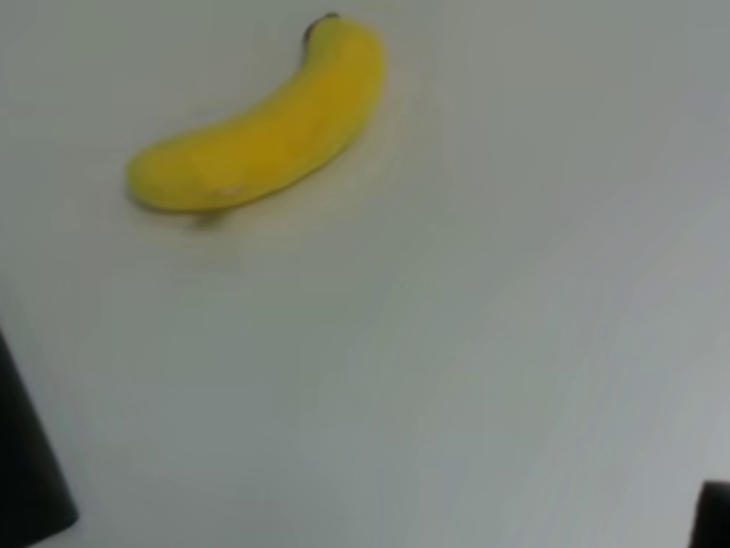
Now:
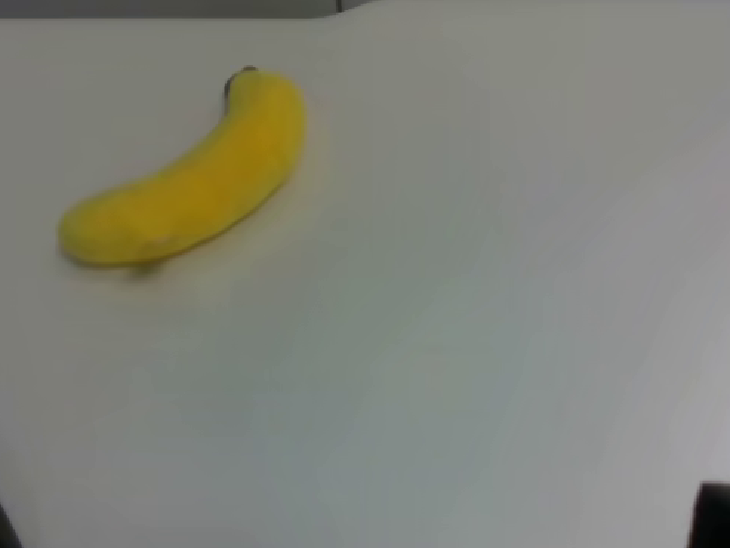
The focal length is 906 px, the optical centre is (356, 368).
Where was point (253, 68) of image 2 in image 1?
[336, 16]
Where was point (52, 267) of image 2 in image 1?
[118, 208]
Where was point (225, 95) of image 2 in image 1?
[305, 41]
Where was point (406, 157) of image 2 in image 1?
[487, 121]
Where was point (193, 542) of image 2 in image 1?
[239, 502]
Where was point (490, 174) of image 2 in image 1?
[575, 145]
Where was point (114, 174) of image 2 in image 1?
[186, 116]
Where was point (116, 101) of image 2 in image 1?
[193, 40]
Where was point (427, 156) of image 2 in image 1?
[509, 121]
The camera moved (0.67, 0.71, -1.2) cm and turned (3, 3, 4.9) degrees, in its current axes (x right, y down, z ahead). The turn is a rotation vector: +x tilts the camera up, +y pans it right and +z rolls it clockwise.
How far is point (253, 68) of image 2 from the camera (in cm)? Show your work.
Same point in image 1: (336, 16)
Lens distortion: small
With the camera's turn undone = (336, 16) rotated by (-3, -3, -4.9) degrees = (262, 73)
Parallax in x = 262 - 253 = 9 px, too small to triangulate
Depth ≈ 57.5 cm
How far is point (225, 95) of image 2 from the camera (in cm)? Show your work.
Same point in image 1: (305, 41)
Lens distortion: small
With the camera's turn undone = (305, 41) rotated by (-3, -3, -4.9) degrees = (233, 100)
Parallax in x = 233 - 225 = 8 px, too small to triangulate
Depth ≈ 57.5 cm
